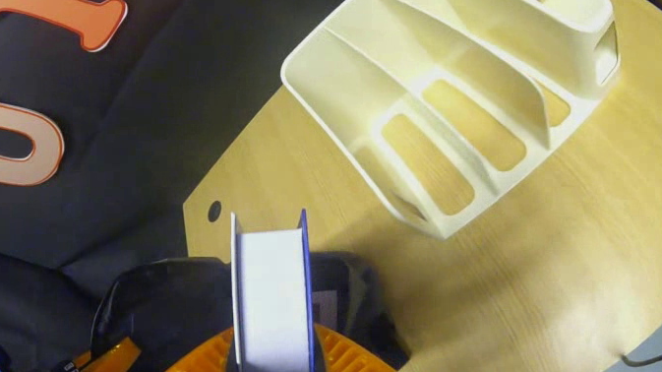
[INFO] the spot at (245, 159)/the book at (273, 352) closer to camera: book at (273, 352)
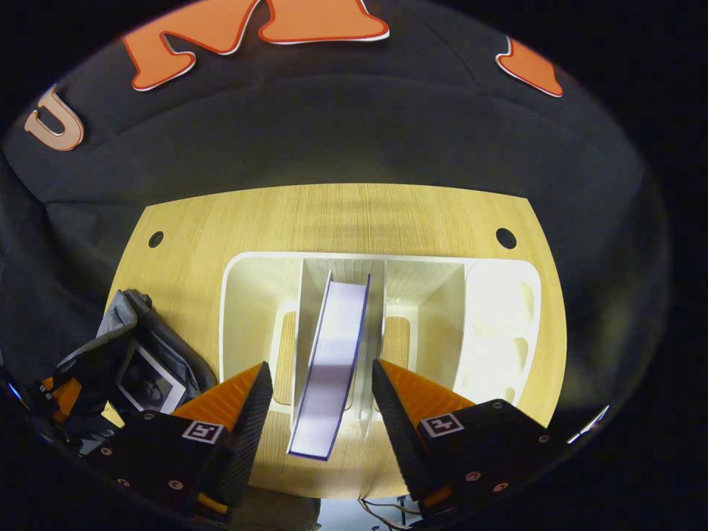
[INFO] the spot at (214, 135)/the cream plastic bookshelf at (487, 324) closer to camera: cream plastic bookshelf at (487, 324)
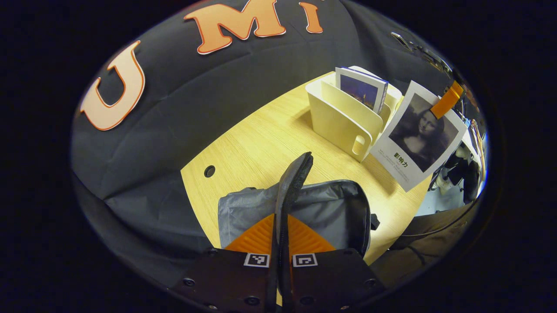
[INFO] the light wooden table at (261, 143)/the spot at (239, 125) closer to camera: light wooden table at (261, 143)
